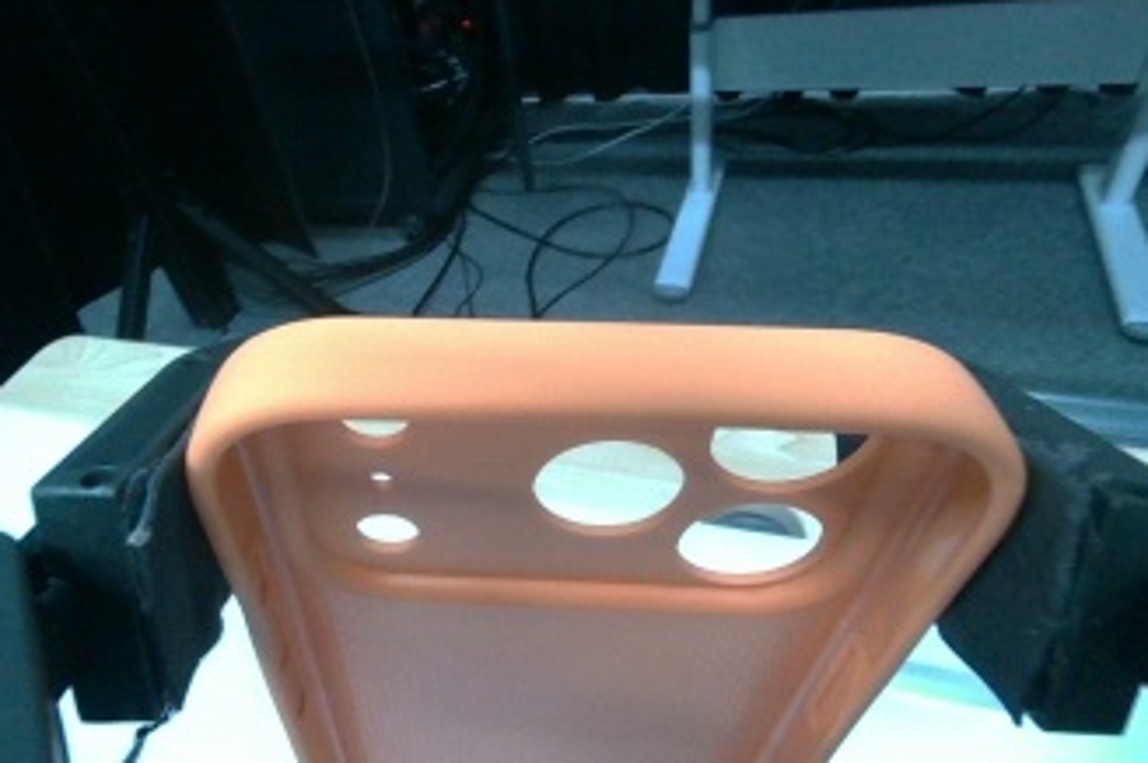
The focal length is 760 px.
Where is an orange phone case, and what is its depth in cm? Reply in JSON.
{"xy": [495, 628], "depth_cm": 9.3}
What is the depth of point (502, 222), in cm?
178.1
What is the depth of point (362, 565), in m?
0.089
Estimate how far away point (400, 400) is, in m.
0.064
